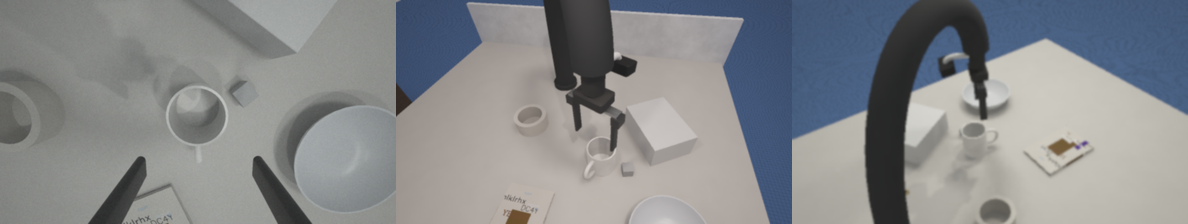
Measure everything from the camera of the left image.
What's the along-axis gap between the gripper tips and the mug?

0.146 m

How far the fingers are from the bowl?

0.297 m

The mug relative to the end effector axis, up/down, as seen from the wrist camera?

up 0.009 m

How far is the mug displaced sideways from the gripper fingers?

left 0.003 m

